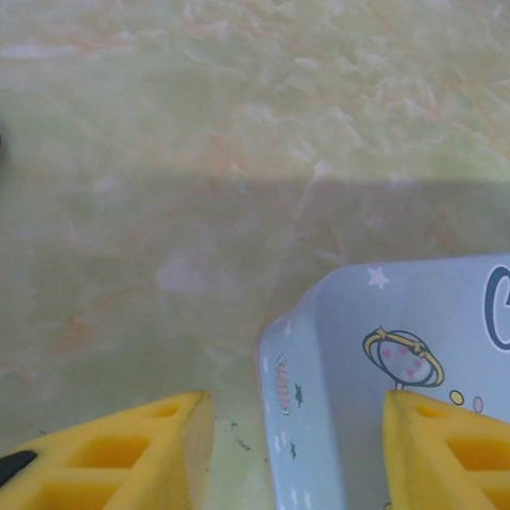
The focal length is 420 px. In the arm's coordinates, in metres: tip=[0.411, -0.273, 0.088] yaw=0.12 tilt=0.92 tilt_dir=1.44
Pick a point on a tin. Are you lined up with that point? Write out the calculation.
Tin: pixel (313, 351)
Where the gripper would land, going straight down: (237, 397)
Offset right in the image ≈ 0.003 m
Offset up in the image ≈ 0.008 m
Image right, in the arm's axes = (cos(yaw), sin(yaw)) = (cos(0.12), sin(0.12)) = (0.993, 0.120)
Image up, in the arm's axes = (-sin(yaw), cos(yaw)) = (-0.120, 0.993)
Move = offset right × image right + offset up × image up = 0.003 × (0.993, 0.120) + 0.008 × (-0.120, 0.993) = (0.002, 0.008) m
Target = tip + move = (0.411, -0.273) + (0.002, 0.008) = (0.413, -0.265) m
Distance to move = √(0.002² + 0.008²) = 0.008 m
Lined up (within 0.02 m)? 0.008 < 0.02, so yes
